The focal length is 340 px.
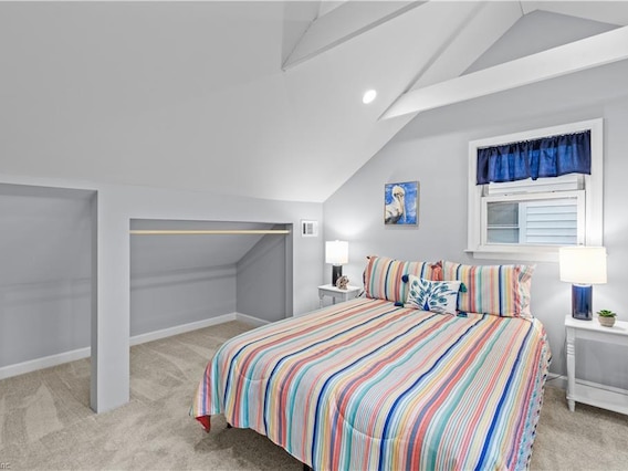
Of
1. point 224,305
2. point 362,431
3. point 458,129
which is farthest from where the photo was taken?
point 224,305

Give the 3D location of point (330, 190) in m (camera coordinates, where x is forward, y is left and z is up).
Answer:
(4.05, -0.20, 0.54)

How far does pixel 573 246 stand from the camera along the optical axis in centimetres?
260

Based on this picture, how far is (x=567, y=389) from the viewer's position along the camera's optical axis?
2325mm

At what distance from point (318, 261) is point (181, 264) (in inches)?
63.8

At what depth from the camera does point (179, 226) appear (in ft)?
10.9

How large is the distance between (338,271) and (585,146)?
8.15 ft

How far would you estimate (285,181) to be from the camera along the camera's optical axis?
136 inches

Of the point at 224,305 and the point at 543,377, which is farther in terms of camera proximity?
the point at 224,305

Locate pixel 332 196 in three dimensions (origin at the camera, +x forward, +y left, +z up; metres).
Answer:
(4.14, -0.23, 0.48)

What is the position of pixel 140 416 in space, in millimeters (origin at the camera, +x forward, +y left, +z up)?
(2323, 1161, -1217)

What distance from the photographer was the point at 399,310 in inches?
107

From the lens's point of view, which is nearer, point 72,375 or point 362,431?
point 362,431

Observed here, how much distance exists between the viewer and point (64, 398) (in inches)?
101

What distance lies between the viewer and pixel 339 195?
4.08 meters

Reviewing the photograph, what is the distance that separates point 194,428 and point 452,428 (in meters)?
1.67

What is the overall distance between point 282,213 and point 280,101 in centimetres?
146

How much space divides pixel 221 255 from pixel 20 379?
2.11 m

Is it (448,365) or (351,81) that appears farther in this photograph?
(351,81)

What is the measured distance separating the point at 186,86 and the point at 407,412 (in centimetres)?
207

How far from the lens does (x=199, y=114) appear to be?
226 cm

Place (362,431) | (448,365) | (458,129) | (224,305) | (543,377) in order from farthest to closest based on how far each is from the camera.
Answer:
(224,305), (458,129), (543,377), (448,365), (362,431)

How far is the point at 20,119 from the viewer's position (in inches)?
70.4
